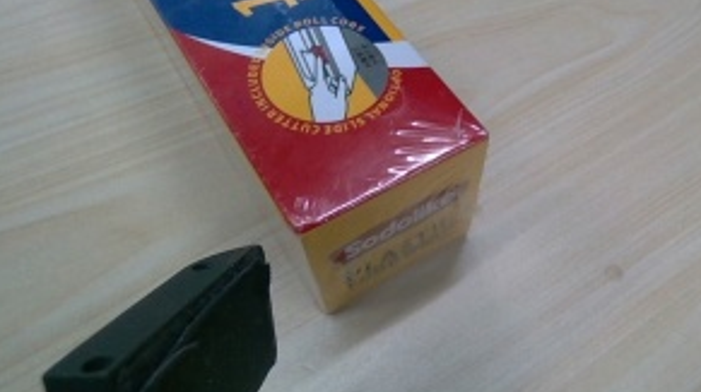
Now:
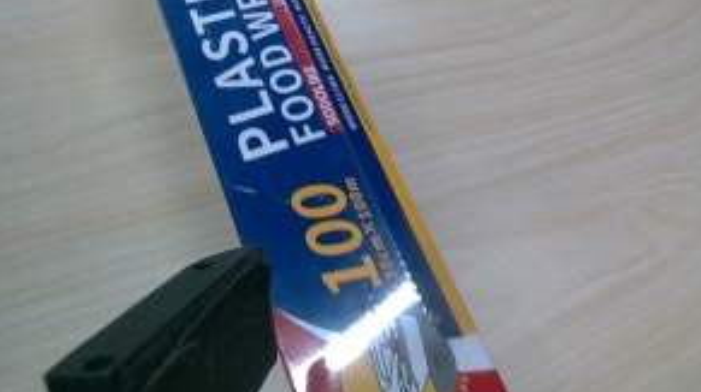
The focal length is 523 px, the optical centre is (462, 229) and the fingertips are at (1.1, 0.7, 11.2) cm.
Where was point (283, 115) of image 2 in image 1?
out of view
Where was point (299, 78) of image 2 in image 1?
out of view
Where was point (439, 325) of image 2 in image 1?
[364, 32]
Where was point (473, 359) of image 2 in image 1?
[405, 59]
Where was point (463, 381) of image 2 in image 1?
[395, 74]
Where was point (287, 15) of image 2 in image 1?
out of view
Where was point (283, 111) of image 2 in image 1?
out of view
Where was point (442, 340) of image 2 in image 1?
[368, 43]
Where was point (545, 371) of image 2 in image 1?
[513, 150]
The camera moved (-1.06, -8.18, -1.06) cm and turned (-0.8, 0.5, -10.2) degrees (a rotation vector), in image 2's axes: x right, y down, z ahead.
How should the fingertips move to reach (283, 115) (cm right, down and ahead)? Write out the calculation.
In image 1: out of view, so can't triangulate
Depth ≈ 16.0 cm
Right of the camera = (x − centre x) × depth / focal length = (283 − 462) × 16.0 / 523 = -5.5 cm
Down from the camera = (y − centre y) × depth / focal length = (115 − 229) × 16.0 / 523 = -3.5 cm
Offset = (right, down, depth) − fingertips = (-5.5, -3.5, 16.0) − (1.1, 0.7, 11.2) = (-6.6, -4.2, 4.8) cm
Is that point where the fingertips would close? no
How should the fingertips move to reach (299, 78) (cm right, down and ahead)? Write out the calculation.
In image 1: out of view, so can't triangulate
Depth ≈ 16.7 cm
Right of the camera = (x − centre x) × depth / focal length = (299 − 462) × 16.7 / 523 = -5.2 cm
Down from the camera = (y − centre y) × depth / focal length = (78 − 229) × 16.7 / 523 = -4.8 cm
Offset = (right, down, depth) − fingertips = (-5.2, -4.8, 16.7) − (1.1, 0.7, 11.2) = (-6.3, -5.5, 5.5) cm
Is that point where the fingertips would close? no
